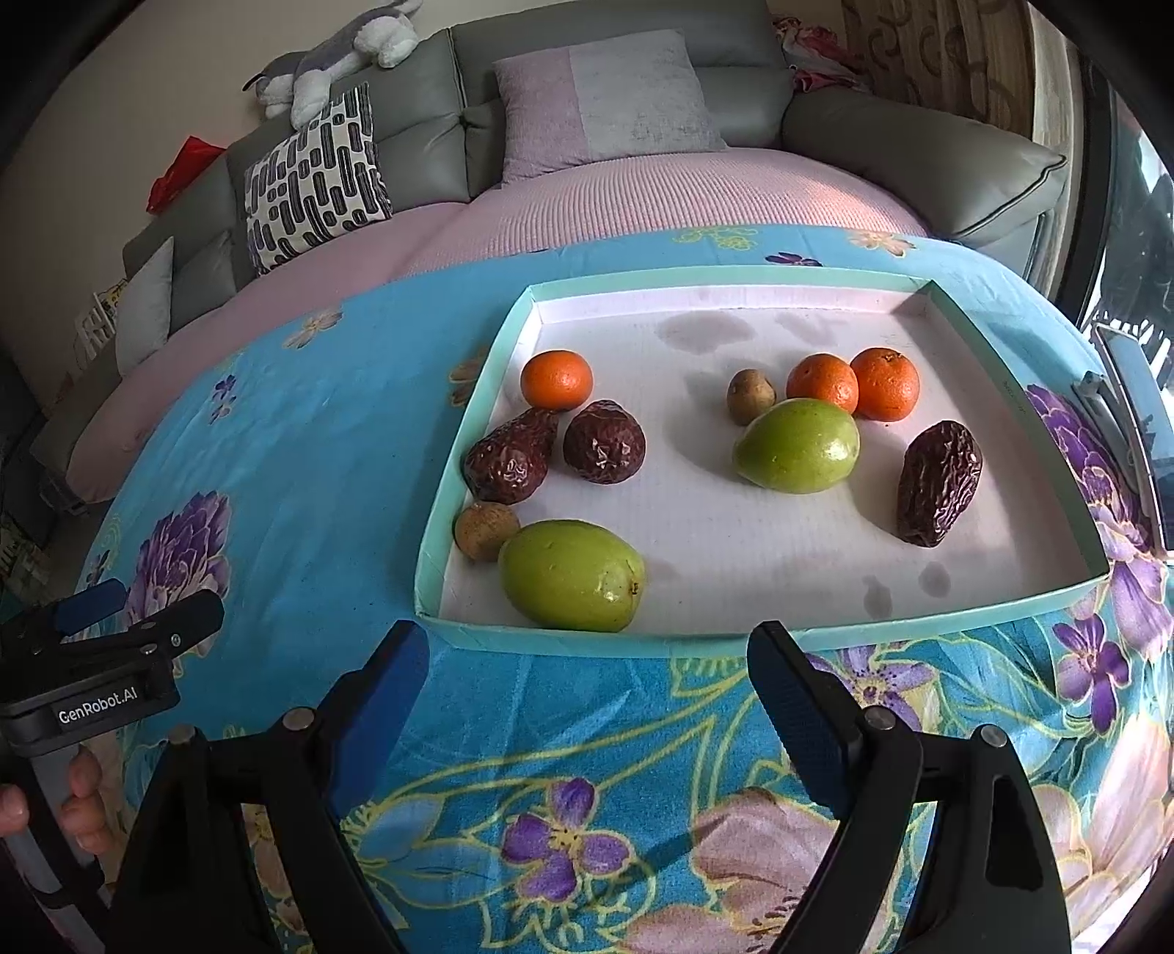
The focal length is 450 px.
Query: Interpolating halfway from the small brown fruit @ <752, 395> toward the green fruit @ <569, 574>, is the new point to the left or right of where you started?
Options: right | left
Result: left
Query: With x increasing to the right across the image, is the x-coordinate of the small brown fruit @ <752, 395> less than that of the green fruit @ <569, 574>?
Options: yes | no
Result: no
